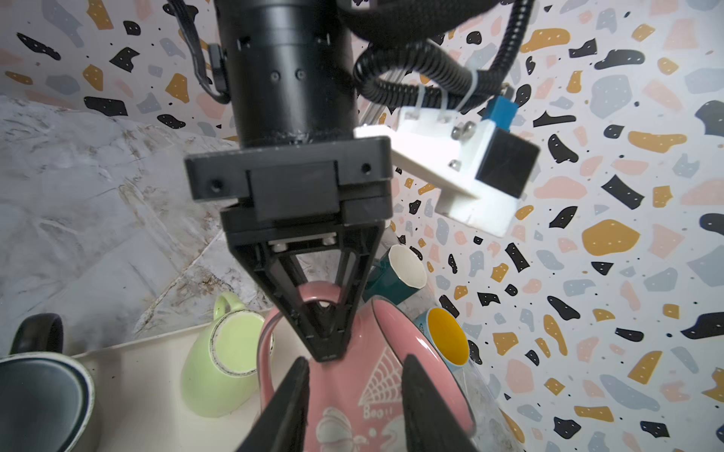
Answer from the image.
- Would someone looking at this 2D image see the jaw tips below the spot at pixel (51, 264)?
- Yes.
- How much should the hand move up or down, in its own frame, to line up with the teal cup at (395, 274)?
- You'd move 16.8 centimeters down.
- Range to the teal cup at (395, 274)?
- Depth: 41.4 centimeters.
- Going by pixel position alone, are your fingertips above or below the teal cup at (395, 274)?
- In the picture, the fingertips are below the teal cup at (395, 274).
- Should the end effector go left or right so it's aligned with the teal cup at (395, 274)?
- Going by the photo, right.
